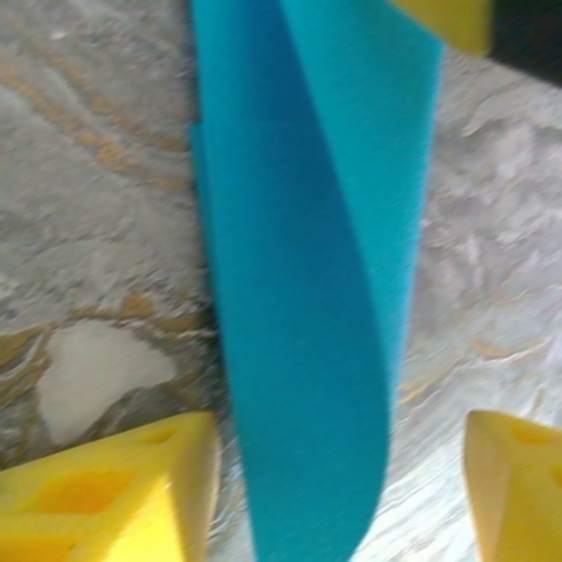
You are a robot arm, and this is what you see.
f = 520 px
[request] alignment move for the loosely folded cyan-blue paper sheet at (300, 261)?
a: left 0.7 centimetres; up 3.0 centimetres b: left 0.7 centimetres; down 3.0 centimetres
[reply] a
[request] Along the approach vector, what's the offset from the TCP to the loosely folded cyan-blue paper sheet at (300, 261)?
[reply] 1.2 centimetres
